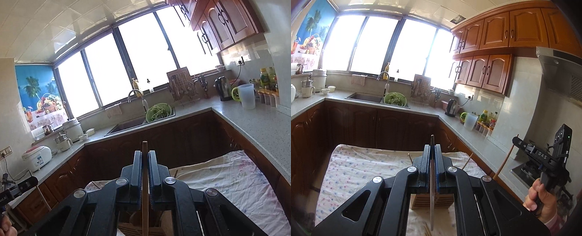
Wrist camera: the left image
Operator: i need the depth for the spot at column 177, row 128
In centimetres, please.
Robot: Measured from the camera, the spot at column 177, row 128 is 123 centimetres away.
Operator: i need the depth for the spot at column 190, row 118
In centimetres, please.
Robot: Measured from the camera, the spot at column 190, row 118 is 118 centimetres away.
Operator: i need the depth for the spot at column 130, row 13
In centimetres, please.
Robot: Measured from the camera, the spot at column 130, row 13 is 158 centimetres away.
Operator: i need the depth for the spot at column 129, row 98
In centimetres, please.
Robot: Measured from the camera, the spot at column 129, row 98 is 167 centimetres away.
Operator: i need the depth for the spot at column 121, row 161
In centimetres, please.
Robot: Measured from the camera, the spot at column 121, row 161 is 144 centimetres away.
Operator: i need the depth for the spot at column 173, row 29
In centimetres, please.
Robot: Measured from the camera, the spot at column 173, row 29 is 164 centimetres away.
